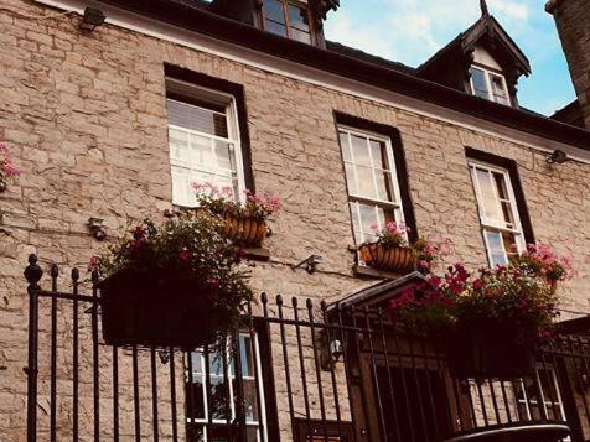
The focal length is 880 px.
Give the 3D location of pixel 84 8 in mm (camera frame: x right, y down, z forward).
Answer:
(-2068, -2102, 8746)

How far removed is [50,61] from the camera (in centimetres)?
826

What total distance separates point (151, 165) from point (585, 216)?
6.21 metres

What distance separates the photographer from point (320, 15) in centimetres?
1104

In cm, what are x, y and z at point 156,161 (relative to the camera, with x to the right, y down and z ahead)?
(-130, -56, 834)

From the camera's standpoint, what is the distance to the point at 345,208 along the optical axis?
30.8 ft

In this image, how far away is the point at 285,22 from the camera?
1074cm

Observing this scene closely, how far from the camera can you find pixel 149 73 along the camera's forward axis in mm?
8818

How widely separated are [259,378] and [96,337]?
13.2ft

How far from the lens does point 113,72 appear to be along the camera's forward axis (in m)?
8.60

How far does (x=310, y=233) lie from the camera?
8.92m

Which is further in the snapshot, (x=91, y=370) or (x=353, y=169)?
(x=353, y=169)

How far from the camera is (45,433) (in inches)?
250

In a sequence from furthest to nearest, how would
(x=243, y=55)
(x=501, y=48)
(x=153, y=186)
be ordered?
(x=501, y=48), (x=243, y=55), (x=153, y=186)

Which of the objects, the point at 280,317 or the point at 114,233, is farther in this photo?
the point at 114,233

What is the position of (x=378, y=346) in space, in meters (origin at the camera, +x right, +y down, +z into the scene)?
(0.74, 1.11, 7.82)

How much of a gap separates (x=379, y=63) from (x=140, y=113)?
18.6ft

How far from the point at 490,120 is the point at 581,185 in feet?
5.39

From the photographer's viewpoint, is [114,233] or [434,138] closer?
[114,233]

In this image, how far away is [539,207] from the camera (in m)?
11.2

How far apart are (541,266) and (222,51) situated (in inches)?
167

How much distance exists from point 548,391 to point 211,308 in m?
6.56

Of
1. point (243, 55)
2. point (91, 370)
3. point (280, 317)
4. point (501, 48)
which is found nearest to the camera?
point (280, 317)
